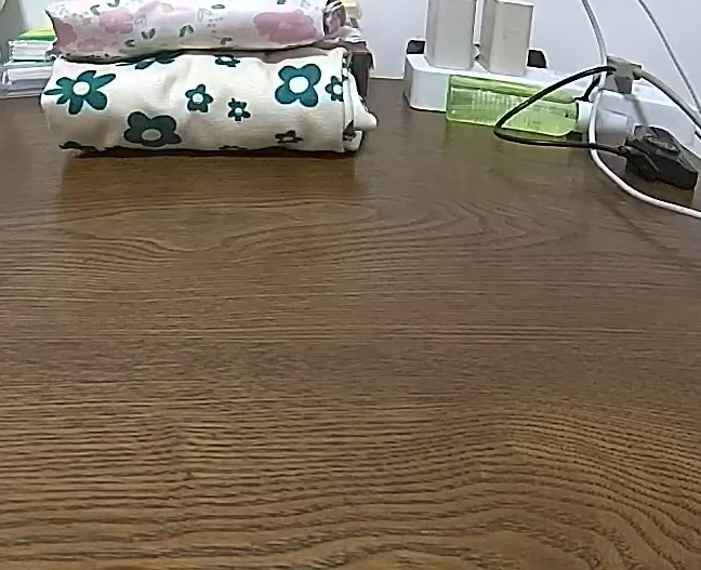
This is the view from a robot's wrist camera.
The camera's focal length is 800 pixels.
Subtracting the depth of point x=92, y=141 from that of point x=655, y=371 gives -151 millimetres.
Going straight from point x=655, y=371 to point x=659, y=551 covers 93 millimetres.
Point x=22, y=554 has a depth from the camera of 172 millimetres.
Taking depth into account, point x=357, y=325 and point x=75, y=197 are 175 millimetres apart.
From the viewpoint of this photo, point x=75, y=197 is 377 millimetres away.
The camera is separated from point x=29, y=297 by 285 millimetres.
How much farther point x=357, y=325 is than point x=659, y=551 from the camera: 89 millimetres.
